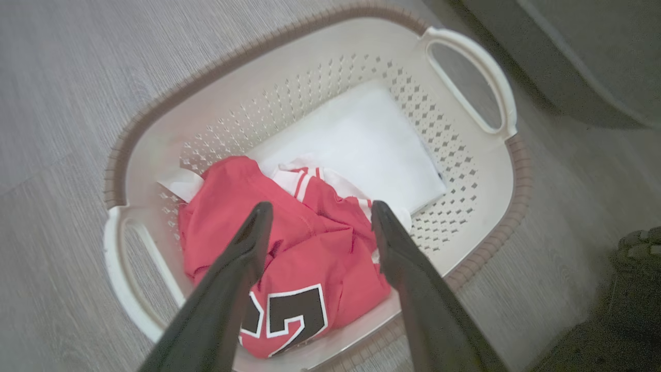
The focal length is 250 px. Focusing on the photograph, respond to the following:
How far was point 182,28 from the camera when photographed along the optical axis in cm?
38.1

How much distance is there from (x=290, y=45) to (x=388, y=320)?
0.233 m

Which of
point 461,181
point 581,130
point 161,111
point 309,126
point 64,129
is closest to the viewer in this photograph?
point 161,111

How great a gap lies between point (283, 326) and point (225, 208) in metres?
0.113

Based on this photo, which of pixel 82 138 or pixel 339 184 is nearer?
pixel 339 184

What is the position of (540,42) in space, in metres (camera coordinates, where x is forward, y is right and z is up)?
(0.293, 0.257, 0.163)

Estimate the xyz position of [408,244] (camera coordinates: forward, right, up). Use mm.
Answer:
(85, 27, -23)

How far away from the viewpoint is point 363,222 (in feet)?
0.801

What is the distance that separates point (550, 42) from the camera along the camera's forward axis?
28.3 cm

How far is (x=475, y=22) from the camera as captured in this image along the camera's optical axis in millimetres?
422

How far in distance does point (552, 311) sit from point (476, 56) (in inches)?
15.27

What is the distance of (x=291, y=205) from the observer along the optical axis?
24.0 cm

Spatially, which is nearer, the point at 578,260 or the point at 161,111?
the point at 161,111

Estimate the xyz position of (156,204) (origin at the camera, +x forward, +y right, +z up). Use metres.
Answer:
(0.205, -0.142, -0.023)

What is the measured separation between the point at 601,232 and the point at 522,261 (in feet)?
0.522

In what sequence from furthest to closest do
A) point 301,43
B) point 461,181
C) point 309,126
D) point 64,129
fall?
point 64,129 → point 309,126 → point 461,181 → point 301,43

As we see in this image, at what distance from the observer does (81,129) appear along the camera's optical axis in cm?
33.8

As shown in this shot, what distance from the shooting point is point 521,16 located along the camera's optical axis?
29.3 centimetres

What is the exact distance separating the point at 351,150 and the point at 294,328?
0.191 metres

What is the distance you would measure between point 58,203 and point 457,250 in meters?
0.473

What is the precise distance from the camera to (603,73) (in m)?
0.259

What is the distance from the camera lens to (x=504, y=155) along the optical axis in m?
0.212
